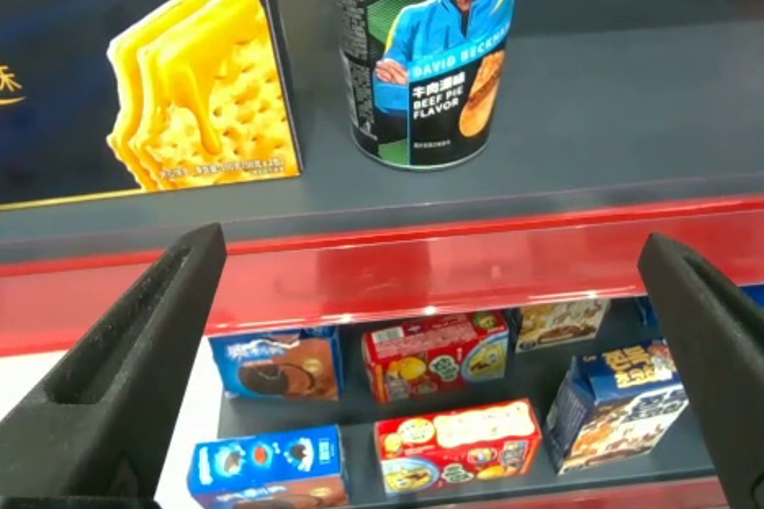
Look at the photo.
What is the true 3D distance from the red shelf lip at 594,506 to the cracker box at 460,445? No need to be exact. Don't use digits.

seventeen centimetres

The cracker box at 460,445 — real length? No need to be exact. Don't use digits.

fourteen centimetres

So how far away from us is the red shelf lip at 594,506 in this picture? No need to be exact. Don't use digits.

fifty-two centimetres

